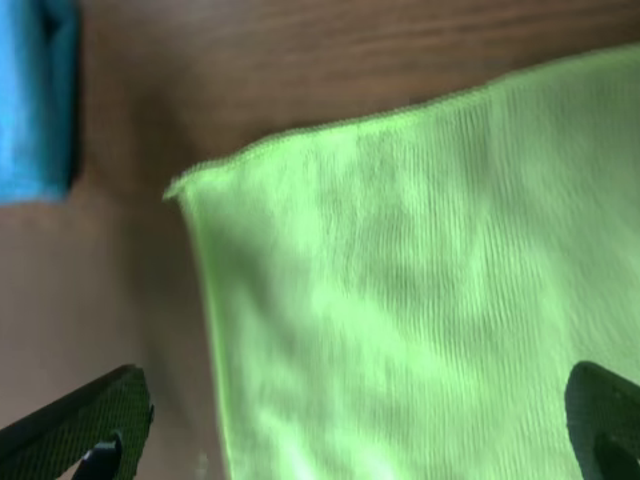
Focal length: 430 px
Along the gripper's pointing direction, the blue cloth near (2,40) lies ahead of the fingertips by 0.238 m.
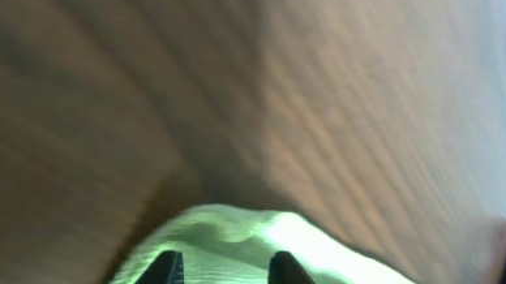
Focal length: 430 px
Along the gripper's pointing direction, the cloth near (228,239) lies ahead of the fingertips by 0.046 m.
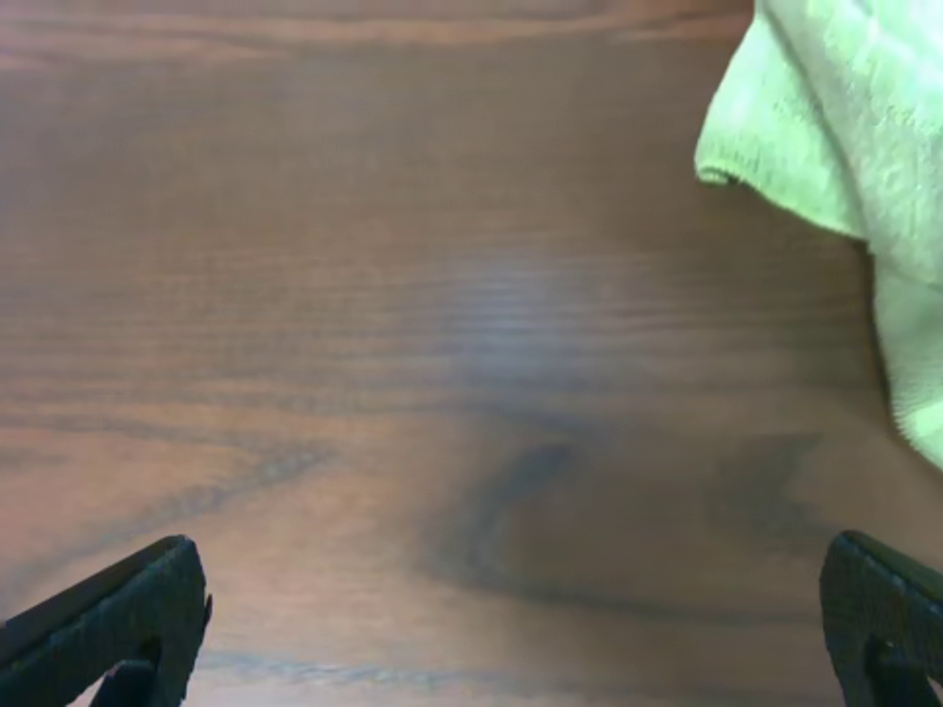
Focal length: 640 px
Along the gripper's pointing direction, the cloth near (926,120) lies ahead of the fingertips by 0.117 m.
